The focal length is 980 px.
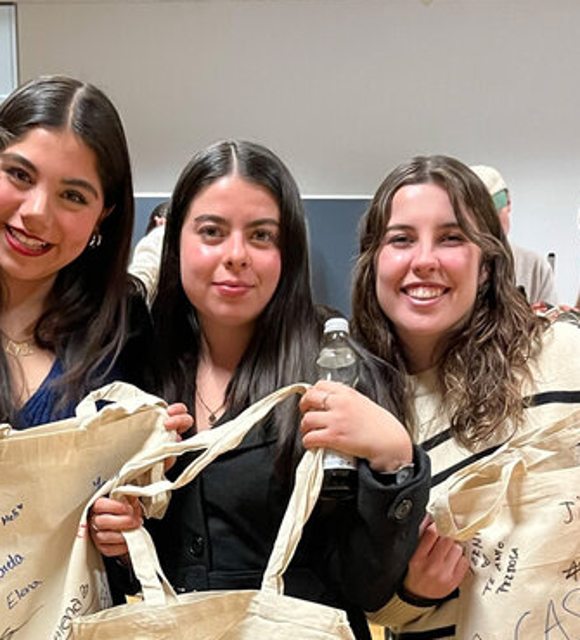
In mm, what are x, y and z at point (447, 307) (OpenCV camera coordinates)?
(198, -12, 1309)

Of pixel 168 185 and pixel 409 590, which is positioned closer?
pixel 409 590

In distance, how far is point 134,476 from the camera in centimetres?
109

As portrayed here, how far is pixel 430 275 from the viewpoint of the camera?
4.29 ft

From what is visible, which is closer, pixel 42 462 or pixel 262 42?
pixel 42 462

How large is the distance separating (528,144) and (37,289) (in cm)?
678

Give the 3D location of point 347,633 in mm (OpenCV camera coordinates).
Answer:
(61, 330, 1009)

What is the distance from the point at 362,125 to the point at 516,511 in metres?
6.73

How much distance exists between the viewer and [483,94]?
770cm

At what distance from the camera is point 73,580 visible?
1.11 metres

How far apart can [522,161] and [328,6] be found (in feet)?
5.94

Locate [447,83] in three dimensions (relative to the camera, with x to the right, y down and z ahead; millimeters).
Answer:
(1112, -1681, 7689)

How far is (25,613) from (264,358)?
0.45m

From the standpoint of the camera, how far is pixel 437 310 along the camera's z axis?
131cm

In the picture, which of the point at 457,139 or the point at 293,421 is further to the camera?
the point at 457,139

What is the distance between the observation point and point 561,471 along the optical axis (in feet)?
3.62

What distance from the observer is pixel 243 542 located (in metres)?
1.19

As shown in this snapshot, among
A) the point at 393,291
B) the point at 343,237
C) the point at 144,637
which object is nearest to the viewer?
the point at 144,637

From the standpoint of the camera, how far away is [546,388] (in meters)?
1.29

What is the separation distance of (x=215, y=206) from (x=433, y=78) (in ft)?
22.0

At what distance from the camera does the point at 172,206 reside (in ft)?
4.35

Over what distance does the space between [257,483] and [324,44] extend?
22.2ft

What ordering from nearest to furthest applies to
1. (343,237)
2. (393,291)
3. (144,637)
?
(144,637) < (393,291) < (343,237)
